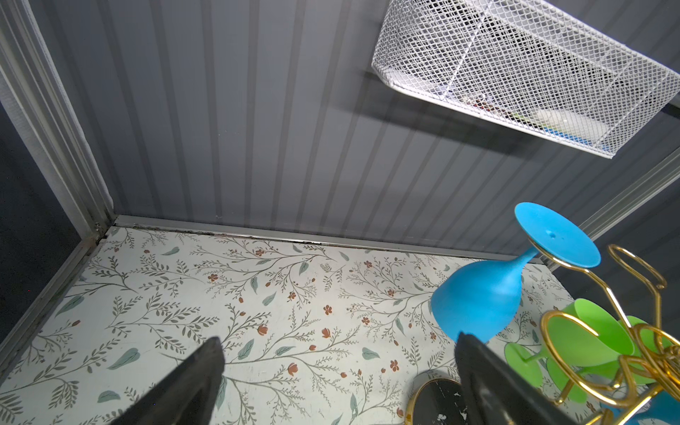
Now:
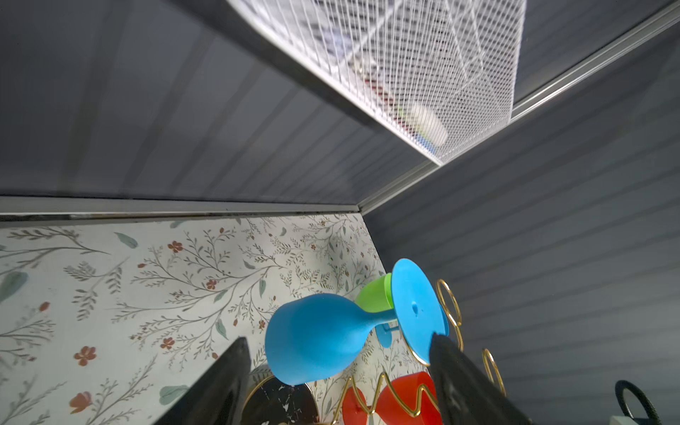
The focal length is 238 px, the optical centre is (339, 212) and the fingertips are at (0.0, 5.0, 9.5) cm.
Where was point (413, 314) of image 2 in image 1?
[551, 238]
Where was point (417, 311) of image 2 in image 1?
[556, 237]
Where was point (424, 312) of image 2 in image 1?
[566, 240]
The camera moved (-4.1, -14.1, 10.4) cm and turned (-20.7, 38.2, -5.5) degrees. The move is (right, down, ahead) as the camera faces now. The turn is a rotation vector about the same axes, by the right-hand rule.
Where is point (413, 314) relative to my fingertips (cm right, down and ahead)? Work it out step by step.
In image 1: (551, 238)
Lens distortion: small
Corrected for the turn = (551, 238) rotated by (20.7, -38.2, 5.5) degrees = (355, 161)
Disparity in y = 161 - 314 = -153 px
Pixels from centre = 161 - 212 = -51 px
Depth = (focal length * move down - pixels from centre * move ahead) / disparity = (238 * (-14.1) - (-51) * 10.4) / (-153) = (-3355.8 - (-530.4)) / (-153) = -2825.4 / (-153) = 18.5 cm
Right of the camera ≈ 5.7 cm
Down from the camera ≈ 7.4 cm
From the fingertips = (right, down, depth) - fingertips = (5.7, 7.4, 18.5) - (0.0, 5.0, 9.5) = (5.7, 2.4, 9.0) cm
Would closing now pinch that exact spot? no
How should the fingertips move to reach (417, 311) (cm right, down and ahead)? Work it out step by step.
In image 1: (556, 237)
Lens distortion: small
Corrected for the turn = (556, 237) rotated by (20.7, -38.2, 5.5) degrees = (358, 161)
Disparity in y = 161 - 311 = -150 px
Pixels from centre = 161 - 212 = -51 px
Depth = (focal length * move down - pixels from centre * move ahead) / disparity = (238 * (-14.1) - (-51) * 10.4) / (-150) = (-3355.8 - (-530.4)) / (-150) = -2825.4 / (-150) = 18.8 cm
Right of the camera ≈ 6.2 cm
Down from the camera ≈ 7.4 cm
From the fingertips = (right, down, depth) - fingertips = (6.2, 7.4, 18.8) - (0.0, 5.0, 9.5) = (6.2, 2.4, 9.3) cm
Would closing now pinch that exact spot? no
